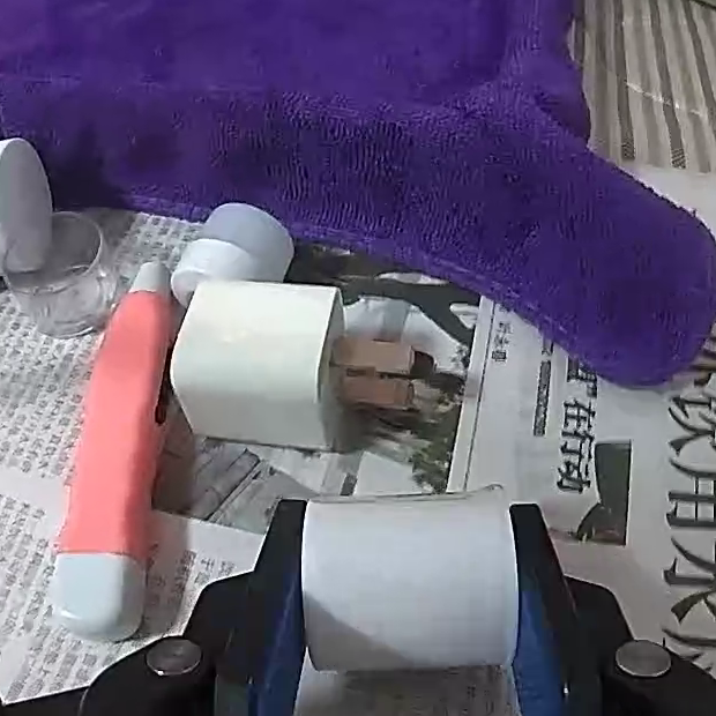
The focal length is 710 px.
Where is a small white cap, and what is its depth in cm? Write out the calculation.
Position in the image: (233, 245)
Edge pixels: (178, 260), (289, 235)
Span in the image = sqrt((289 - 178)**2 + (260 - 235)**2) = 114 px
Real span ~ 2.5 cm
Depth = focal length * real span / span in the image = 710 * 2.5 / 114 = 15.6 cm
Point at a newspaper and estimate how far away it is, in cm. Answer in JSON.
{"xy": [684, 516], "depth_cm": 12.9}
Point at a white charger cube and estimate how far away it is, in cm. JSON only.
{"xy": [256, 366], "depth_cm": 12.5}
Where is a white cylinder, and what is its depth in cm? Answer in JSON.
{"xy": [412, 586], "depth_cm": 9.4}
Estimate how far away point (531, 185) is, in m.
0.142
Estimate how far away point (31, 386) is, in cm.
15.2
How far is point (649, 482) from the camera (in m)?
0.135
